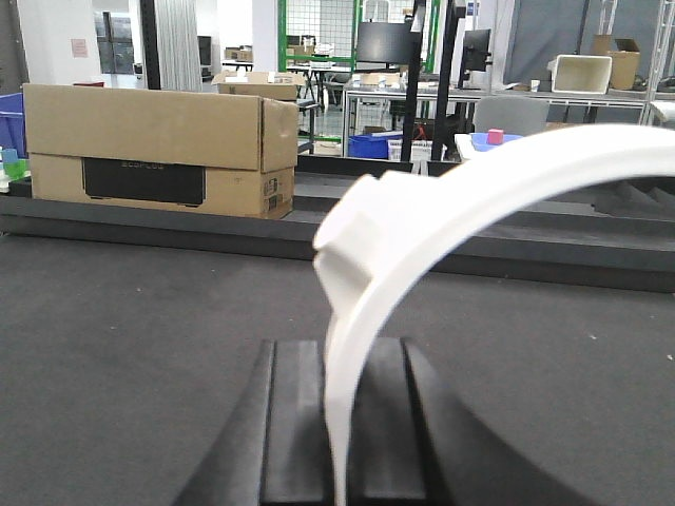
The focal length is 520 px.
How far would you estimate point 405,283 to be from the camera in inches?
3.34

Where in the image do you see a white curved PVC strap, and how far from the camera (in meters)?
(475, 185), 0.087 meters

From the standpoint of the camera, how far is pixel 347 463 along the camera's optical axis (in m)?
0.08

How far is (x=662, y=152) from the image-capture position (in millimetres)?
82

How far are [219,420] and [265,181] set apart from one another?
51.4 cm

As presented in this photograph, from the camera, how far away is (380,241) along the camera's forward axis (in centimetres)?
8.8

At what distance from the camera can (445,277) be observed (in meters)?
0.93

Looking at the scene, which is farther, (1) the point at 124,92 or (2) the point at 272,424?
(1) the point at 124,92

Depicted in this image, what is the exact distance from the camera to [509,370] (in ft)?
2.22

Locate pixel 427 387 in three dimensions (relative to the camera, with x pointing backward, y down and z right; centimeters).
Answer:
(-9.2, 2.7, 1.6)

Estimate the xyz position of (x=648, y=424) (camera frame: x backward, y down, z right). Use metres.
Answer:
(-0.586, 0.212, 0.347)

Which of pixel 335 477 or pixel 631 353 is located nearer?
pixel 335 477

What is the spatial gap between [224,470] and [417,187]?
5.6cm

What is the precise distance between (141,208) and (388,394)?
3.184 ft

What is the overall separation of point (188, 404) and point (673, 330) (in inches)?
27.21

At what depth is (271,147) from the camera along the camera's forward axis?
991 mm

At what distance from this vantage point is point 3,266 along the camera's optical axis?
36.48 inches

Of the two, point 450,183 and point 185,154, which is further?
point 185,154
